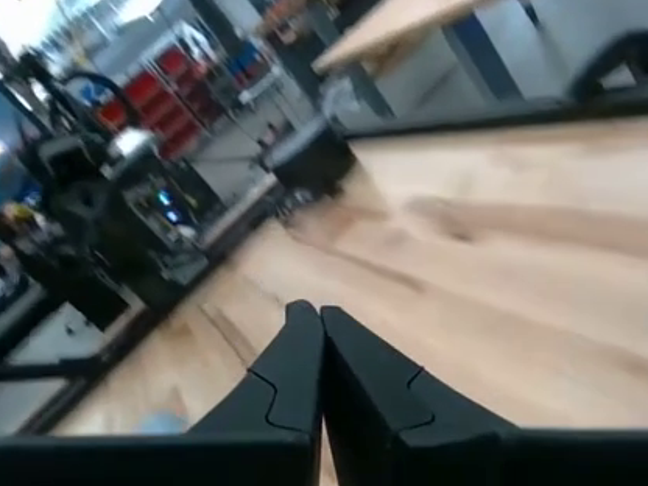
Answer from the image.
Prompt: Quick one: the point at 28,167 or the point at 461,285, which is farther out from the camera?
Response: point at 28,167

Prompt: How far is the point at 66,36 from where the picture was taken, in inches? Number only.
Response: 159.3

Prompt: The point at 100,377 is how far from the camera, in inches? Number only.
Response: 27.6

Prompt: Quick check: how far is the point at 28,167 from the point at 355,228, in inches? Number only.
Response: 15.2

Prompt: Estimate the real-world distance between the point at 461,285 and the point at 100,377. Use inches. Number only.
Response: 22.0

Prompt: Tell me the distance from the viewpoint to the point at 144,335. Use inches. Number only.
Response: 28.5

Prompt: In this image, which is closer: the point at 240,97 or the point at 355,228?
Response: point at 355,228

